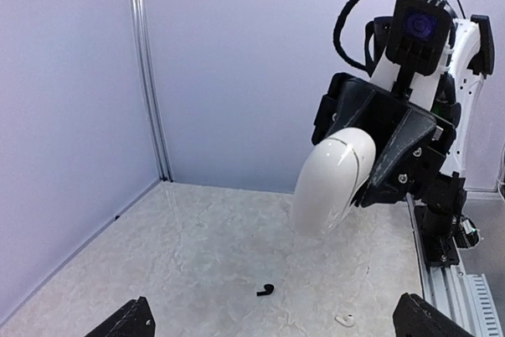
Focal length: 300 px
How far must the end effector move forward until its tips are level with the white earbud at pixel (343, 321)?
19.1 cm more.
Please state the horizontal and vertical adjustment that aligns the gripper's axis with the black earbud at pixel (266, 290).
Aligning the claw with the black earbud at pixel (266, 290) in the end effector's frame takes 0.3 cm to the left and 29.1 cm down.
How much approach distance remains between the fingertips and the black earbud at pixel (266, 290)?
Something like 26.5 cm.
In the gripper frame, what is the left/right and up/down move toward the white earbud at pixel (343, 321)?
The gripper should go 11.1 cm to the right and 28.6 cm down.
